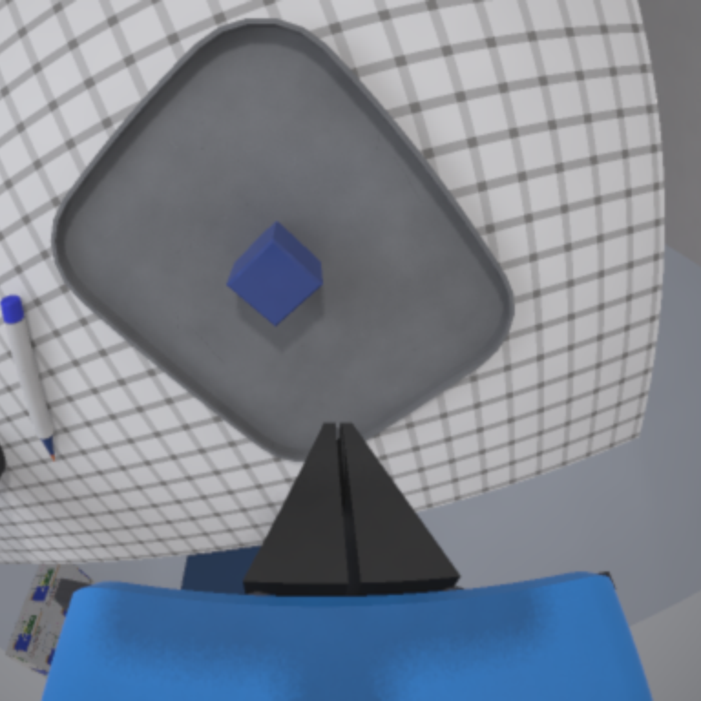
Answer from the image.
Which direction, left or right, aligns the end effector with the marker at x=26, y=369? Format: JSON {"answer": "left"}
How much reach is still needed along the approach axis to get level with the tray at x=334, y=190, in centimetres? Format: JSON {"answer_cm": 11.2}
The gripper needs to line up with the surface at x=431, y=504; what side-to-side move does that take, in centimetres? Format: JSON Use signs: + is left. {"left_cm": -9.2}
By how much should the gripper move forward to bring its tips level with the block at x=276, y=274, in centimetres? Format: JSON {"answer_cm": 8.1}
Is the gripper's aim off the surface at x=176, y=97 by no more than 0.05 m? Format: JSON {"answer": false}
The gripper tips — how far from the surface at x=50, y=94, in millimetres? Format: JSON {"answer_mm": 207}
